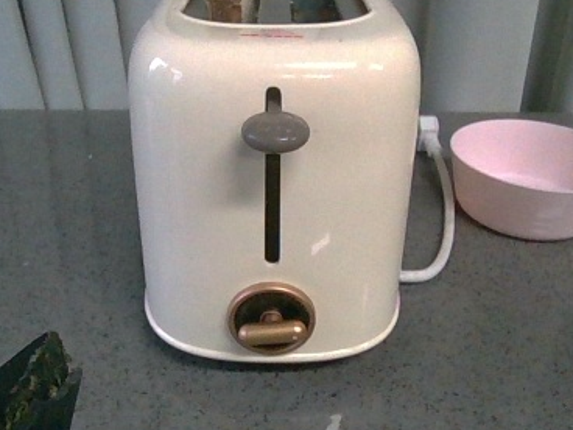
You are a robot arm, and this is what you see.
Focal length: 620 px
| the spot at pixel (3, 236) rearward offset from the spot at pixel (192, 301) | 0.132 meters |
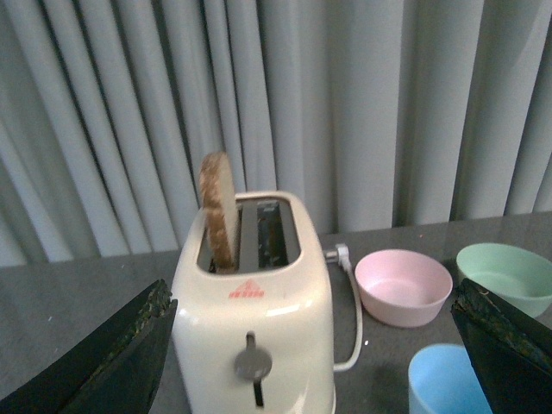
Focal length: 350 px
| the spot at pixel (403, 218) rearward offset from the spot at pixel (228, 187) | 0.321 meters |
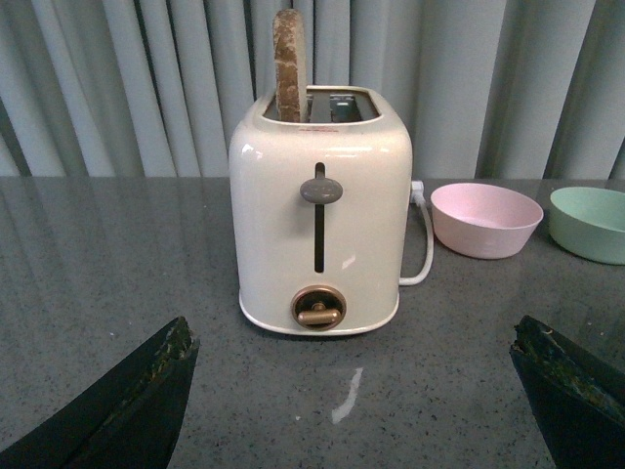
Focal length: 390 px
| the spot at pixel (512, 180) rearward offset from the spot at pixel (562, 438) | 0.537 meters |
